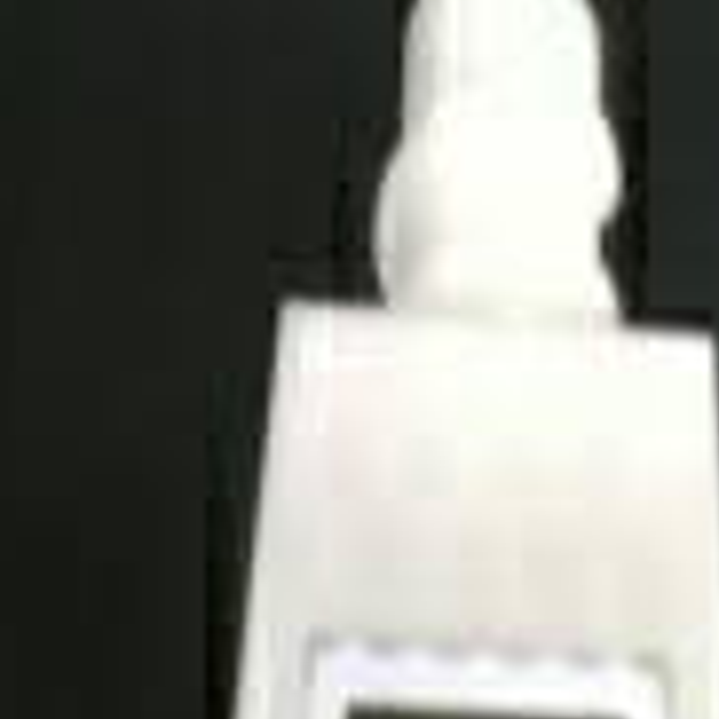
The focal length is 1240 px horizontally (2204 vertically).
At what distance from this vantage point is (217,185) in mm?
159

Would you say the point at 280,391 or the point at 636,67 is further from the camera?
the point at 636,67

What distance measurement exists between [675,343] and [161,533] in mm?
63

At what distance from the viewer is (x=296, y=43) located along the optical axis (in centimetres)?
17.0

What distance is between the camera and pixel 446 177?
11.4cm

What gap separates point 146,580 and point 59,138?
44 mm

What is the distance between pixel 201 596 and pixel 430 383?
0.04 meters

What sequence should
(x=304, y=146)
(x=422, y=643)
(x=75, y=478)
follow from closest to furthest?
(x=422, y=643) < (x=75, y=478) < (x=304, y=146)

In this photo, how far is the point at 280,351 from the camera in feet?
0.33

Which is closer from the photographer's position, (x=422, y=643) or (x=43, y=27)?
(x=422, y=643)

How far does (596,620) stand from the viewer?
0.09 m

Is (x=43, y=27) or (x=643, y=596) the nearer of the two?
(x=643, y=596)

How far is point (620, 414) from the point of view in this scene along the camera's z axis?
0.09m

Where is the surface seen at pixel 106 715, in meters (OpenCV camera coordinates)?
(-0.025, 0.020, 0.128)

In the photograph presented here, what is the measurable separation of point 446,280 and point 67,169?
0.07 meters

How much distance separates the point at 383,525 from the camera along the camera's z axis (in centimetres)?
9.2

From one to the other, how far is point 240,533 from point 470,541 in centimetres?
5.1

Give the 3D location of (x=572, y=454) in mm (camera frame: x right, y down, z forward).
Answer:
(16, 4, 93)

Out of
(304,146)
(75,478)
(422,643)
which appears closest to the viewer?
(422,643)

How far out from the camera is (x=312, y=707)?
0.281ft

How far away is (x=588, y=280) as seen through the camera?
0.11 meters

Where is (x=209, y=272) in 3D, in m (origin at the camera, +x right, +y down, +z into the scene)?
(-0.018, -0.006, 0.153)

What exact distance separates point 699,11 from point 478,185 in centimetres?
7.1
